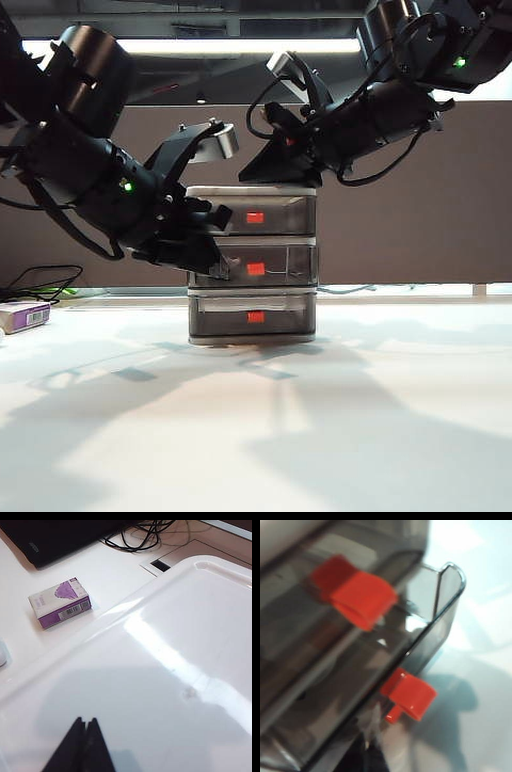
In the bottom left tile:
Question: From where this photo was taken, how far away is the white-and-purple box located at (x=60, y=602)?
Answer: approximately 15.7 in

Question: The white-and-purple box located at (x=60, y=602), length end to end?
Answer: approximately 3.0 in

